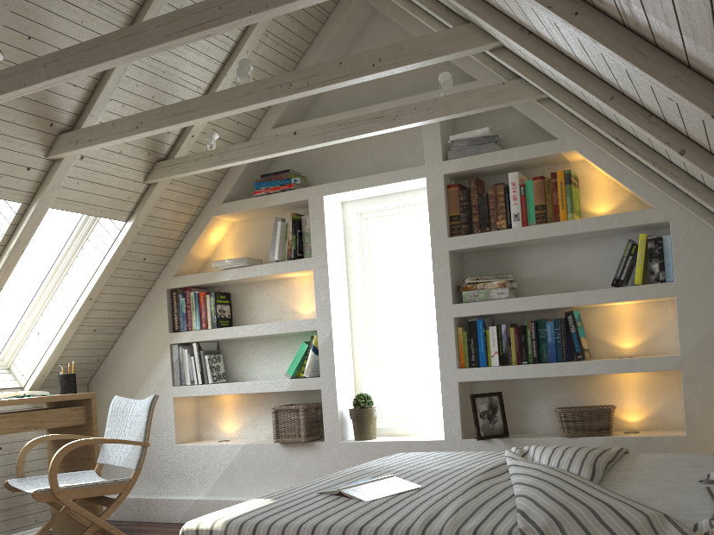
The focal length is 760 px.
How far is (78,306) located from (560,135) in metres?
2.73

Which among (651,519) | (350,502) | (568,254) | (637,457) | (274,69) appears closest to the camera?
(651,519)

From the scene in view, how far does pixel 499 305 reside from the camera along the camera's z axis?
3.64m

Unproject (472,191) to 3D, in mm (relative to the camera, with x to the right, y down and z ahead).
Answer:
(571, -369, 3783)

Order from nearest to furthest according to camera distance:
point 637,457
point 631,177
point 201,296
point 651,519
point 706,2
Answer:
point 706,2
point 651,519
point 637,457
point 631,177
point 201,296

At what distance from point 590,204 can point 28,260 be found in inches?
117

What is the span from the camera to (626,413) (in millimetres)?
3500

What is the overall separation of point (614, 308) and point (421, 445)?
1.16 metres

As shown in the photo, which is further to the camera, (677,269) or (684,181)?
(677,269)

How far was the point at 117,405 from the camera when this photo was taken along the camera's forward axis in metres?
3.67

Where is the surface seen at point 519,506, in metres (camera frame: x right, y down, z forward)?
(0.40, 0.59, 1.82)

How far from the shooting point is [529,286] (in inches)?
149

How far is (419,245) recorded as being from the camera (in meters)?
4.26

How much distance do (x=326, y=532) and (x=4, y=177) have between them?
7.81ft

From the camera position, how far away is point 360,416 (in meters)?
3.96

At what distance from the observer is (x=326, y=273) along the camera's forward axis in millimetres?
4106

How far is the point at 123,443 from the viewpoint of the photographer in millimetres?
3208

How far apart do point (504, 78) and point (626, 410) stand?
5.31ft

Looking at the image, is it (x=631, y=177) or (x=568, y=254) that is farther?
(x=568, y=254)

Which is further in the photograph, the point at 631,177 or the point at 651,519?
the point at 631,177

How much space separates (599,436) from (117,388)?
116 inches

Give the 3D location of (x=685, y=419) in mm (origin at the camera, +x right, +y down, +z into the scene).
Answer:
(1425, 658, 3194)

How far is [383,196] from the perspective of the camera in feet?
13.8
